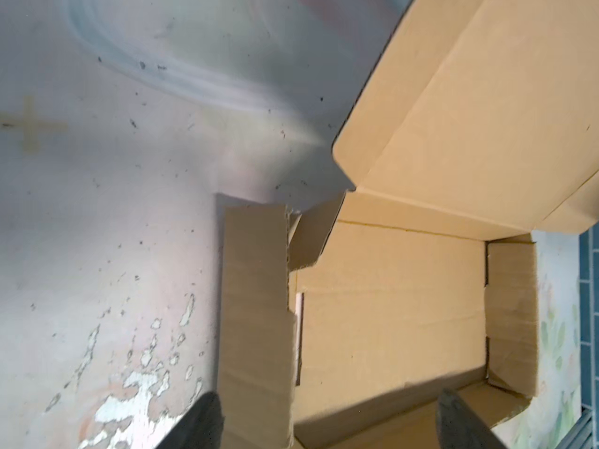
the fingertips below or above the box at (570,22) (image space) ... Below.
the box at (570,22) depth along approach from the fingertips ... 8.3 centimeters.
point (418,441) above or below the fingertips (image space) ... Below.
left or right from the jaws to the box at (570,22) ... Right.
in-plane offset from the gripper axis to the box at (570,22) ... Right: 9.9 centimeters, then up: 9.8 centimeters.
